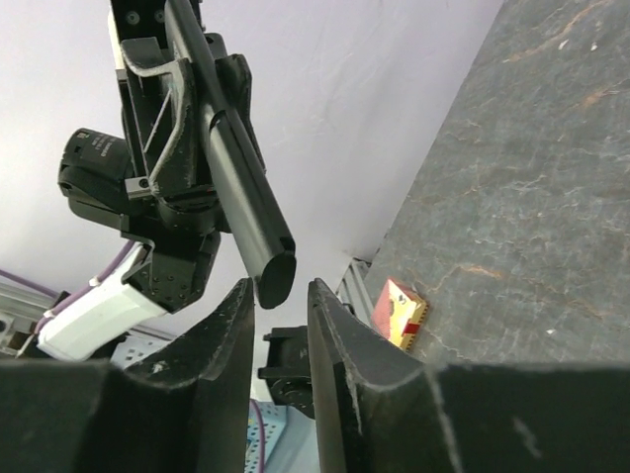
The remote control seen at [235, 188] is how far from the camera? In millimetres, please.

148

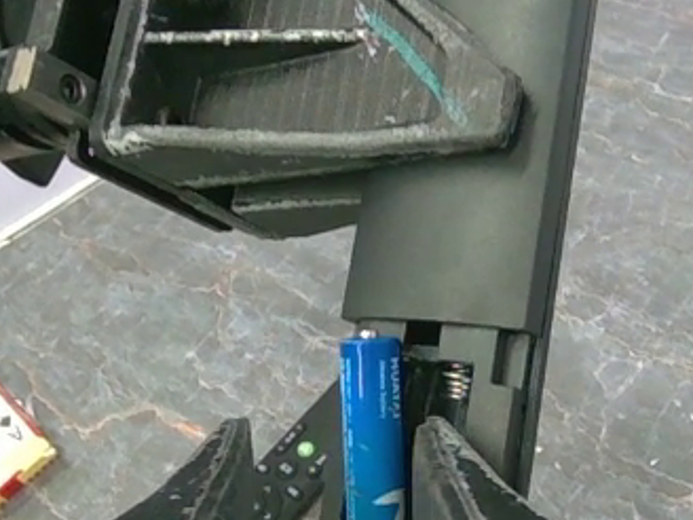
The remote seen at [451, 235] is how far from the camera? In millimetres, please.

157

